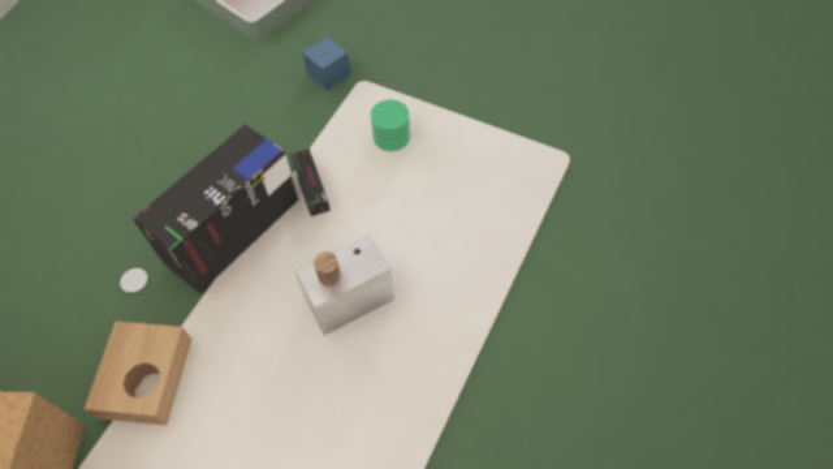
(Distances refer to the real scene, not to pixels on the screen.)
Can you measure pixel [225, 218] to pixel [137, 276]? approx. 110 mm
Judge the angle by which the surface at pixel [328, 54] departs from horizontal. approx. 1 deg
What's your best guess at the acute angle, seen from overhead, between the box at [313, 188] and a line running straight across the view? approx. 70 deg
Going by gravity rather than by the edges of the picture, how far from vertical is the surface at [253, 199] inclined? approx. 0 deg
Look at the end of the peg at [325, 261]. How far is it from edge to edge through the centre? approx. 18 mm
